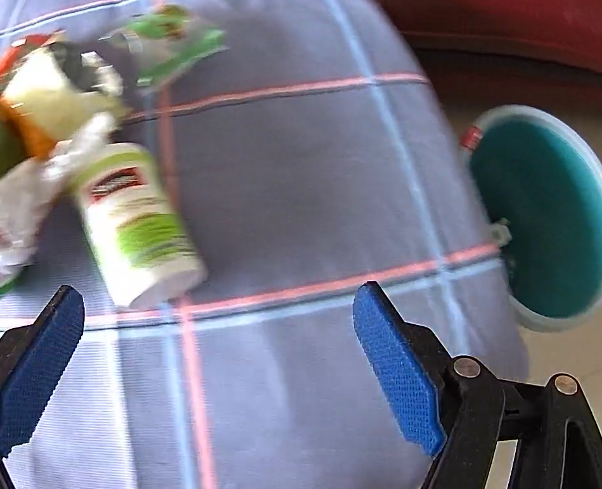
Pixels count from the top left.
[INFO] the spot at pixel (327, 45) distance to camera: 29.3cm
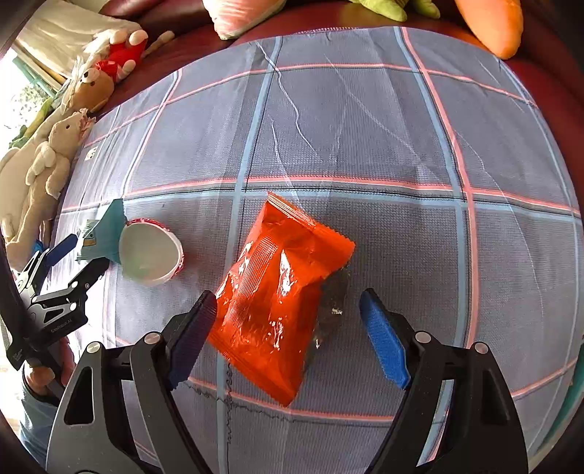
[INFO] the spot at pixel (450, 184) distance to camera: 12.9cm
